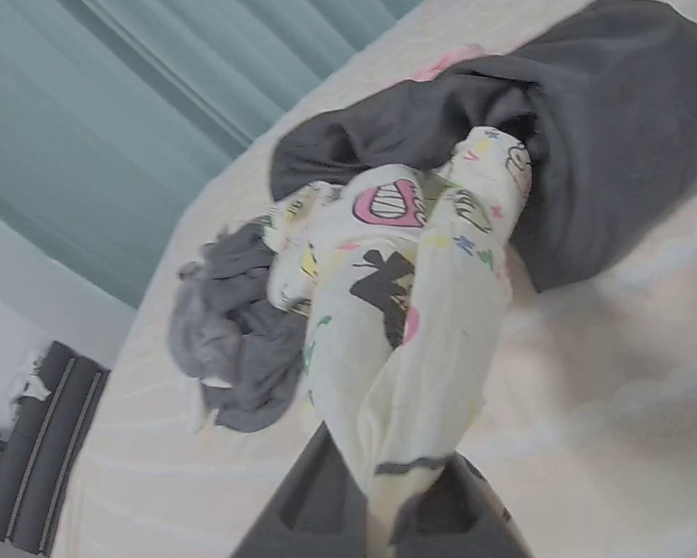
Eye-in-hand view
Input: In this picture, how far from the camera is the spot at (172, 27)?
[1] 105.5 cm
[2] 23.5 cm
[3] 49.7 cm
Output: 1
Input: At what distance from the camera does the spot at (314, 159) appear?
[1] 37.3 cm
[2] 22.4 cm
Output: 1
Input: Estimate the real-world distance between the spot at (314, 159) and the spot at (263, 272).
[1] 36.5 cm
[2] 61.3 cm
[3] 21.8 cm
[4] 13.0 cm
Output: 4
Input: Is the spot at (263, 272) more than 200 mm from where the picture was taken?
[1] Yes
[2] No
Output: 1
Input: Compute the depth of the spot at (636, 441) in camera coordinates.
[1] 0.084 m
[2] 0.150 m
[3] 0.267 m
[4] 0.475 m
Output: 2
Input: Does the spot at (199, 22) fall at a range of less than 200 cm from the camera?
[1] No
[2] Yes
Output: 2
